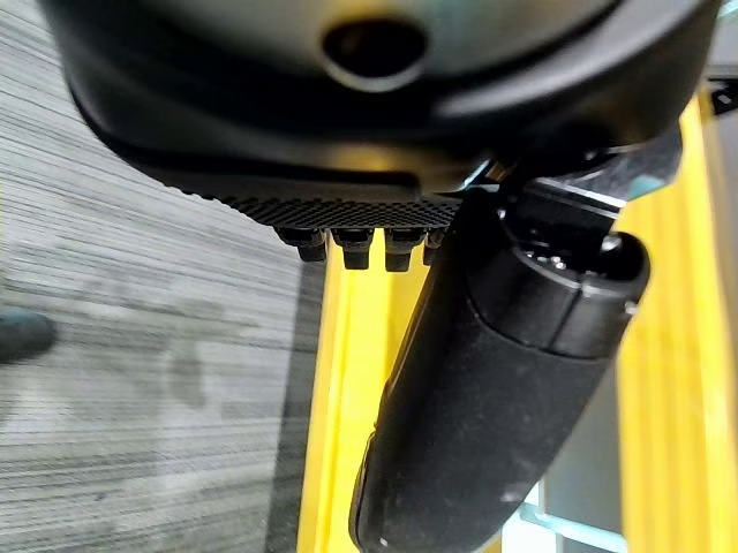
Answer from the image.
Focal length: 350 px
1. Give me the direct distance from point [23, 448] to point [535, 440].
[a] 126 cm
[b] 63 cm
b
2. Give me the direct distance from point [341, 438] to point [80, 475].
[a] 66 cm
[b] 35 cm
b
3. Give me the direct distance from point [243, 385] to point [175, 442].
[a] 4 cm
[b] 13 cm
[c] 8 cm
b
4. Determine whether point [535, 440] or point [243, 385] is closer to the camera.
[a] point [243, 385]
[b] point [535, 440]
b
5. How far is point [23, 448] from me, looking through this camera?
[a] 61 cm
[b] 43 cm
b
6. Determine whether point [80, 475] or point [359, 519] is closer to the camera.
[a] point [80, 475]
[b] point [359, 519]
b
7. Range to point [175, 442]?
[a] 83 cm
[b] 54 cm
[c] 193 cm
[d] 126 cm
b
8. distance camera point [341, 438]
[a] 22 cm
[b] 33 cm
[c] 50 cm
c
